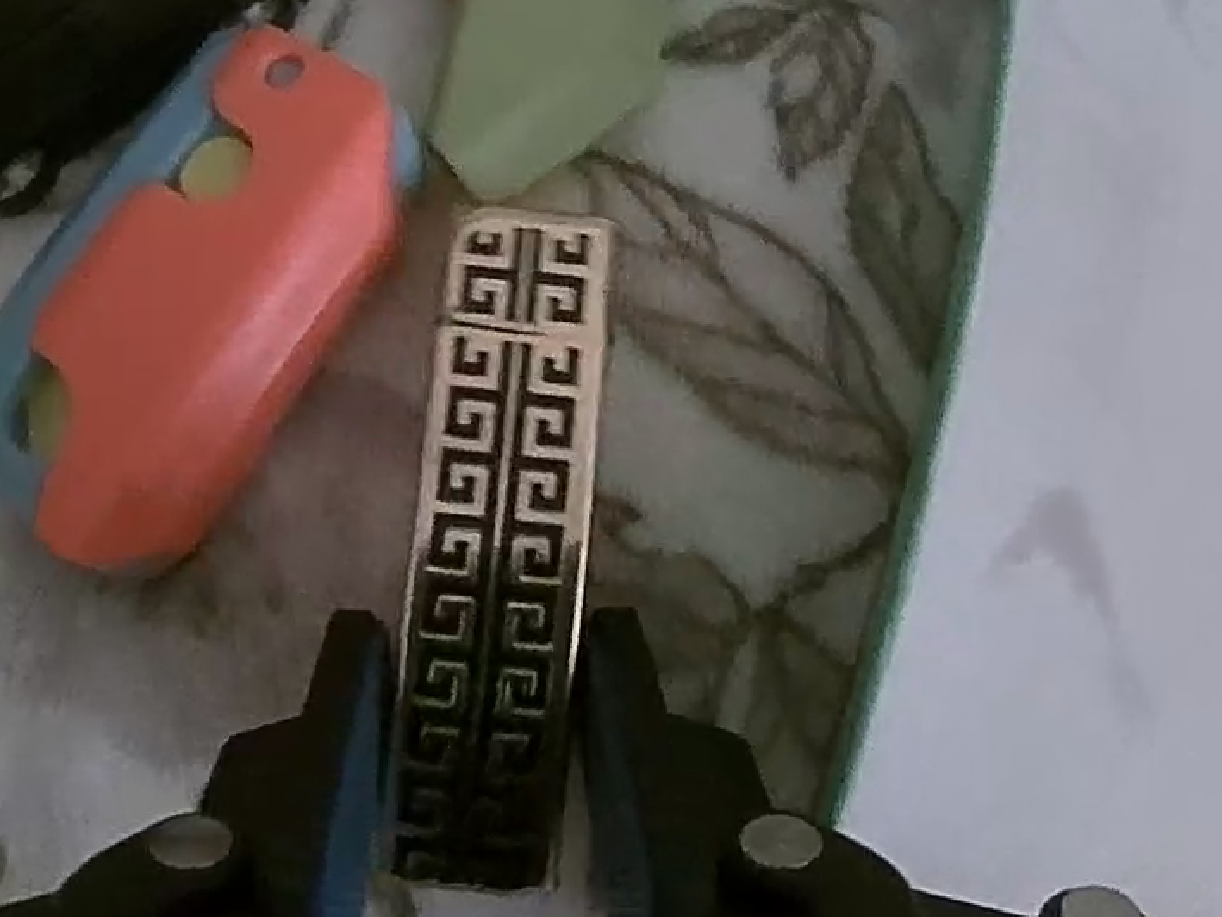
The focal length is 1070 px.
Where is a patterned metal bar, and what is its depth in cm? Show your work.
Pixel: (504, 512)
Opposite edges: (463, 889), (534, 215)
Size in the image = sqrt((534 - 463)**2 + (889 - 215)**2) = 678 px
Physical size ~ 7.8 cm
Distance from the camera = focal length * physical size / size in the image = 1070 * 7.8 / 678 = 12.3 cm
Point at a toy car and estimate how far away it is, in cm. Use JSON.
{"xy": [99, 30], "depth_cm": 13.7}
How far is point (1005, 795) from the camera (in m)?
0.112
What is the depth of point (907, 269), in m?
0.134
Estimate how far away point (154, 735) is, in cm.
12.9
